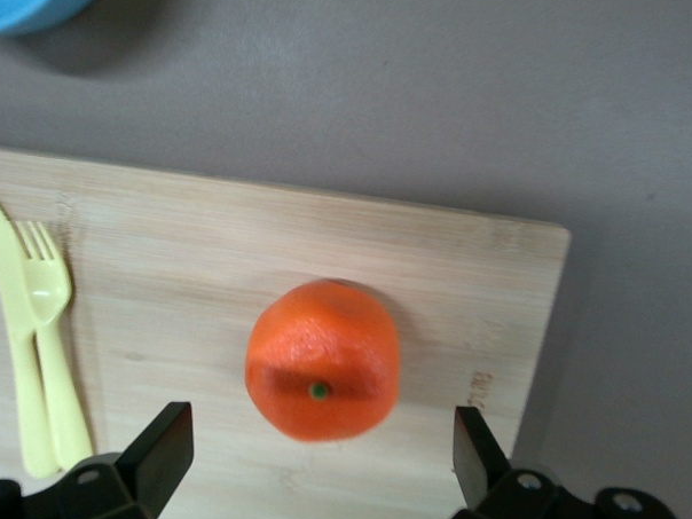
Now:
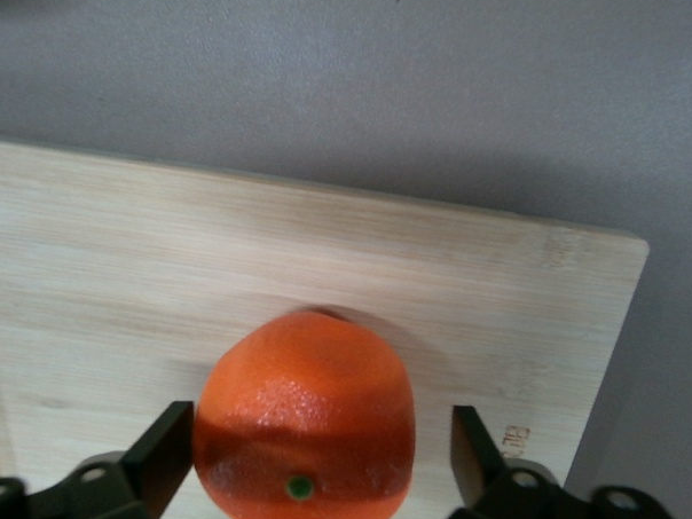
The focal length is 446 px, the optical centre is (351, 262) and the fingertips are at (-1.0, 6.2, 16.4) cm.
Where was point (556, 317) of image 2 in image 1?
[506, 287]
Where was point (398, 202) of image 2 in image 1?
[387, 203]
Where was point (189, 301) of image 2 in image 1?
[237, 277]
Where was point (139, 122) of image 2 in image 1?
[203, 148]
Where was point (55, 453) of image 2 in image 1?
[133, 396]
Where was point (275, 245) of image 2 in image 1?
[300, 235]
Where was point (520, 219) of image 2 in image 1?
[475, 214]
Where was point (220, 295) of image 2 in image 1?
[259, 272]
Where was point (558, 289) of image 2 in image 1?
[506, 265]
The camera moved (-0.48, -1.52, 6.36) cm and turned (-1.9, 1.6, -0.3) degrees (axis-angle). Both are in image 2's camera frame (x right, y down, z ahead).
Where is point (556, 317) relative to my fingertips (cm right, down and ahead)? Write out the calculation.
Match in image 1: (506, 287)
Lens distortion: small
Without the rotation = (506, 287) rotated by (1.9, -1.6, 0.3) degrees = (492, 273)
Shift in x = 492 - 556 = -64 px
Pixels from centre = 492 - 351 = 141 px
Depth = (focal length × move right - pixels from centre × move ahead) / shift = (446 × (-0.48) - 141 × 6.36) / (-64) = (-214.08 - 896.76) / (-64) = -1110.84 / (-64) = 17.4 cm
Right of the camera = (x - centre x) × depth / focal length = (556 - 351) × 17.4 / 446 = 8.0 cm
Down from the camera = (y - centre y) × depth / focal length = (317 - 262) × 17.4 / 446 = 2.1 cm
From the fingertips = (right, down, depth) - fingertips = (8.0, 2.1, 17.4) - (-1.0, 6.2, 16.4) = (9.0, -4.1, 1.0) cm
Between the fingers? no
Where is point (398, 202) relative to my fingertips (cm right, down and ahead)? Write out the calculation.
Match in image 1: (387, 203)
Lens distortion: small
Without the rotation = (387, 203) rotated by (1.9, -1.6, 0.3) degrees = (375, 188)
Shift in x = 375 - 398 = -23 px
Pixels from centre = 375 - 351 = 24 px
Depth = (focal length × move right - pixels from centre × move ahead) / shift = (446 × (-0.48) - 24 × 6.36) / (-23) = (-214.08 - 152.64) / (-23) = -366.72 / (-23) = 15.9 cm
Right of the camera = (x - centre x) × depth / focal length = (398 - 351) × 15.9 / 446 = 1.7 cm
Down from the camera = (y - centre y) × depth / focal length = (202 - 262) × 15.9 / 446 = -2.1 cm
From the fingertips = (right, down, depth) - fingertips = (1.7, -2.1, 15.9) - (-1.0, 6.2, 16.4) = (2.7, -8.3, -0.5) cm
Between the fingers? no
